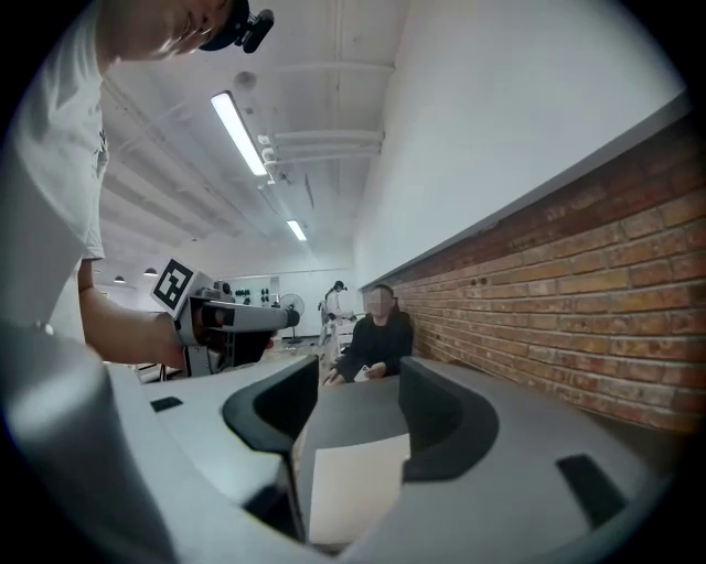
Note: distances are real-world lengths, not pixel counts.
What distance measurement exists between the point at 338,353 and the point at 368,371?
50.81 inches

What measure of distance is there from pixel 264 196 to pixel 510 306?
300.8 cm

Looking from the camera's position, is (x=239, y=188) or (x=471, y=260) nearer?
(x=471, y=260)

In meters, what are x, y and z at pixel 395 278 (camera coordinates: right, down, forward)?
(0.437, 0.015, 1.976)

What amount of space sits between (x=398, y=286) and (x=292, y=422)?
188.2 centimetres

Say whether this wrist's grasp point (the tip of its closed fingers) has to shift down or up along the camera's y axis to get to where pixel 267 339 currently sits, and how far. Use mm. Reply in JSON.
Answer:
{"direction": "down", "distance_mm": 40}

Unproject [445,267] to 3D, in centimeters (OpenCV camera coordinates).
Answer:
(54.7, -6.2, 99.0)

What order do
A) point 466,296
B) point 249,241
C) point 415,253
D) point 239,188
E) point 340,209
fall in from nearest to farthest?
point 466,296, point 415,253, point 239,188, point 340,209, point 249,241

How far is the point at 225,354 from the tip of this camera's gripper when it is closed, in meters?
0.223

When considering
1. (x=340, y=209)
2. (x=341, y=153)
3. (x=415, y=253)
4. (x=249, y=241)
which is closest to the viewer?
(x=415, y=253)

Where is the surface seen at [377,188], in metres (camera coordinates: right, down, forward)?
(0.229, -1.086, 1.904)

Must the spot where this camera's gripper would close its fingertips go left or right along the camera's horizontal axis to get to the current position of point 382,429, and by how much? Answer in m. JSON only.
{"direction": "right", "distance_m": 0.082}

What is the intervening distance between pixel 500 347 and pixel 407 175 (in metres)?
1.203

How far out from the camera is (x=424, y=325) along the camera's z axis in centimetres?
129.8

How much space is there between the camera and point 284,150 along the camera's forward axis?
1432 millimetres

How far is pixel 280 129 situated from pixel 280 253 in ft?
12.059

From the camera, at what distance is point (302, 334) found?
14.867 ft

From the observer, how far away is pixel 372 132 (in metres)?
1.405

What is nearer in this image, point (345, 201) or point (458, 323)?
point (458, 323)

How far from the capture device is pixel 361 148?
1543 millimetres

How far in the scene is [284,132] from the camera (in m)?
1.268

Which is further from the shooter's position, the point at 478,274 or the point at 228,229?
the point at 228,229

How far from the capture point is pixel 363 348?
121.8cm

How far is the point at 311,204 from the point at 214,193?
200.7 centimetres

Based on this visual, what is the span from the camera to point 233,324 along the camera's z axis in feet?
0.539

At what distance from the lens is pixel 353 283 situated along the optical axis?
496.5 centimetres

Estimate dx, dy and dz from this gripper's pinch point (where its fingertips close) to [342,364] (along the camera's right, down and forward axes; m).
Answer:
(-0.123, 0.630, 1.101)
